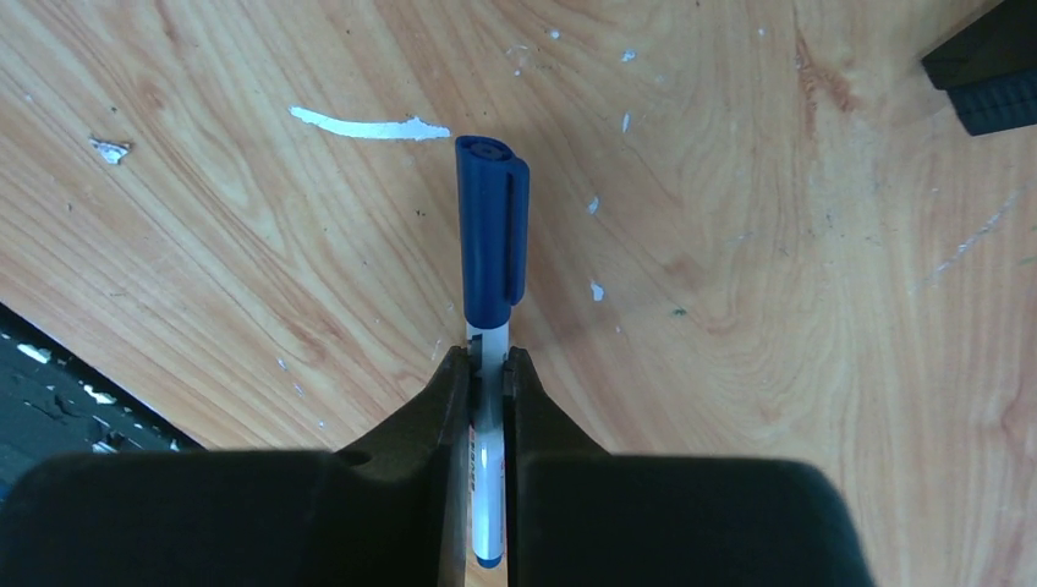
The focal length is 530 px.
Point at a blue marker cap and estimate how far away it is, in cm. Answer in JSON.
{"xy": [490, 170], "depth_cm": 9.7}
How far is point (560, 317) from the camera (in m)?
0.149
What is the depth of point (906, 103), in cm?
11.9
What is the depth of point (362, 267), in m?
0.135
